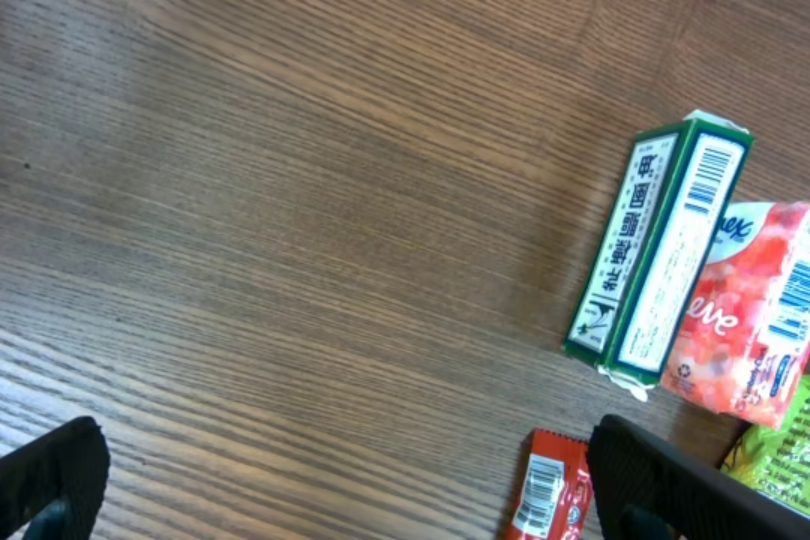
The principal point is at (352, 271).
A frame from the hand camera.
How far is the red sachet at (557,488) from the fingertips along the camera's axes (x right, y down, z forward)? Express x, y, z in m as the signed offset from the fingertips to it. (0.088, 0.058, 0.109)
